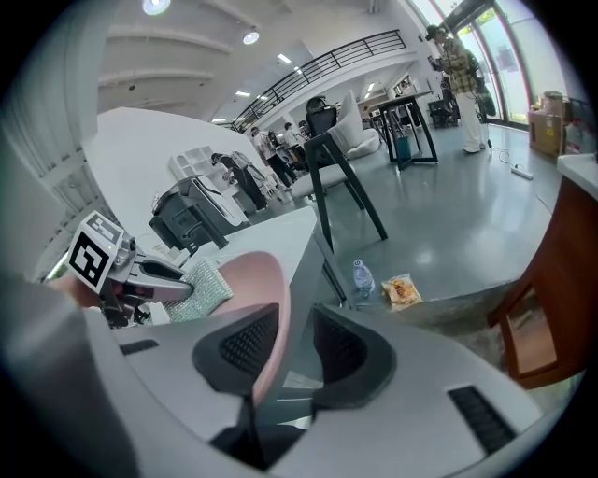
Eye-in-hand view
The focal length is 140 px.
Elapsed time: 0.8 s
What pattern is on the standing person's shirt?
A plaid or checked pattern

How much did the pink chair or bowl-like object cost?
Can't tell from the photo

Does the spot at pixel <315, 238> fall at a range of less than 200 mm from the camera? Reply YES or NO.
NO

which of the spot at pixel <215, 228> and the spot at pixel <317, 244> does the camera see from farther away
the spot at pixel <215, 228>

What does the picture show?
A gripper's wide-angle view of a bright, open indoor space with a white table, a curved pink object, a second gripper holding a cloth-like item, and people in the background.

Is the spot at pixel <268, 209> in front of the point located at <204, 289>, as seen from the camera? Reply YES or NO.
NO

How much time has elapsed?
0.8 s

Where along the depth axis is the spot at pixel <387, 205>, counting from the camera? Use millimeters.
roughly 956 mm

